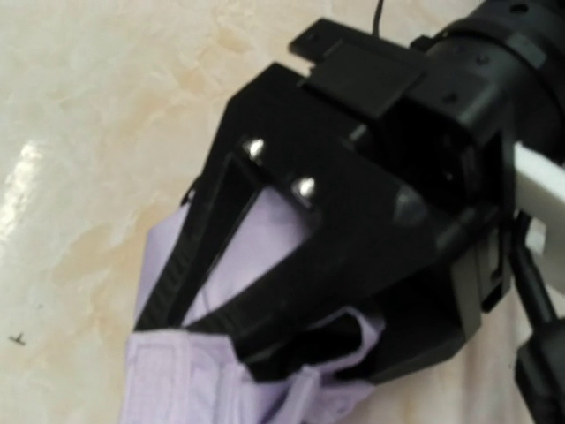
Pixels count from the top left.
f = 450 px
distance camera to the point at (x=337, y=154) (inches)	3.4
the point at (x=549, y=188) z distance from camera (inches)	3.3
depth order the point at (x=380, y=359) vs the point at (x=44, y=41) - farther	point at (x=44, y=41)
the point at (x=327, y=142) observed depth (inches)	3.5
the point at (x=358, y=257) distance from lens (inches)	3.1
